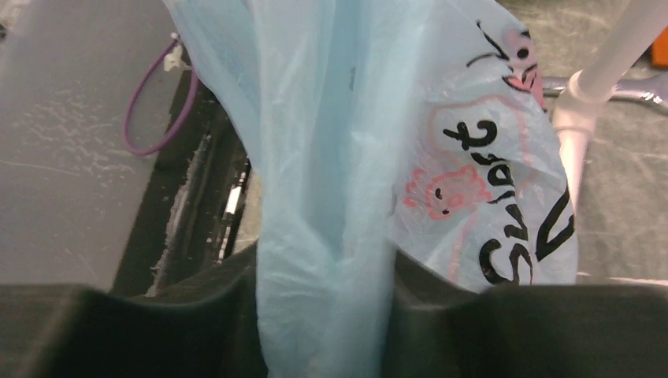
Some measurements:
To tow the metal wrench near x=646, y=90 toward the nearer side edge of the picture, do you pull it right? yes
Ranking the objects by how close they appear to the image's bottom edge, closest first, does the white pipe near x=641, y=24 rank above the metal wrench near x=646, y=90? no
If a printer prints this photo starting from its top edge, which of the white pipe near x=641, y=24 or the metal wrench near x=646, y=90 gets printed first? the white pipe
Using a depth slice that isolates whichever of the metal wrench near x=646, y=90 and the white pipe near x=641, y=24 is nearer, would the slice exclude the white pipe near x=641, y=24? no
